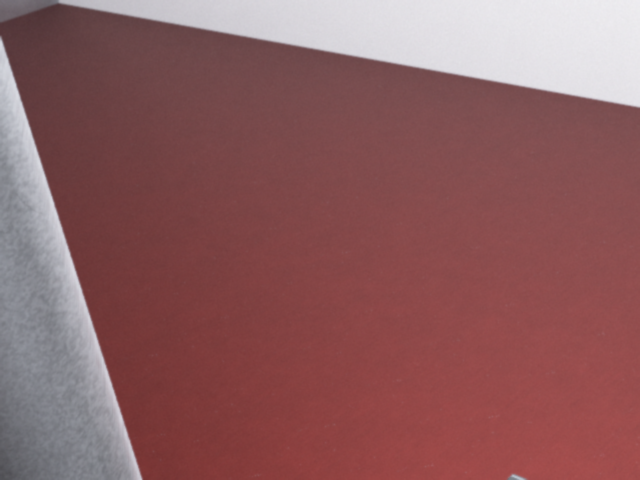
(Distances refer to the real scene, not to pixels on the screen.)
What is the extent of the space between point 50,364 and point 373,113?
10.892ft

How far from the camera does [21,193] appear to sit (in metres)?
0.356

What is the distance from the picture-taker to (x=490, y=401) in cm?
237.5

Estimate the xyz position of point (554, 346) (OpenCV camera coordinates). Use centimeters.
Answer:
(39.7, 18.0, 255.3)

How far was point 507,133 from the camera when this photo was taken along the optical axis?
354.9 cm

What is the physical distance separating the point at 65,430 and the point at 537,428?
1.986m

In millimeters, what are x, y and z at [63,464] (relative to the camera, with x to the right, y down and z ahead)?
(-63, 55, 371)

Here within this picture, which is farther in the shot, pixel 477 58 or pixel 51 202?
pixel 477 58

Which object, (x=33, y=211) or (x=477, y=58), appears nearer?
(x=33, y=211)

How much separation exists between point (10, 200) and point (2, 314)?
0.027m

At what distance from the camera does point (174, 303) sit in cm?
267.2

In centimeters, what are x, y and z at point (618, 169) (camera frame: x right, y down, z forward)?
(66.2, -15.6, 334.4)

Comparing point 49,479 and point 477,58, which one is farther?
point 477,58

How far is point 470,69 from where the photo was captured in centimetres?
395.0

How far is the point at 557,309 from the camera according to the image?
105.70 inches

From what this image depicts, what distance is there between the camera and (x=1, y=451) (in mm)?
360

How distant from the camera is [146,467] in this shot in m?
2.175

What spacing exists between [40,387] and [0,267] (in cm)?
3.3

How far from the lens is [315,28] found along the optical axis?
414.0 cm

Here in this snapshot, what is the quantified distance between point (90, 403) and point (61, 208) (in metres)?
2.727

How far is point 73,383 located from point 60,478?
0.077 feet
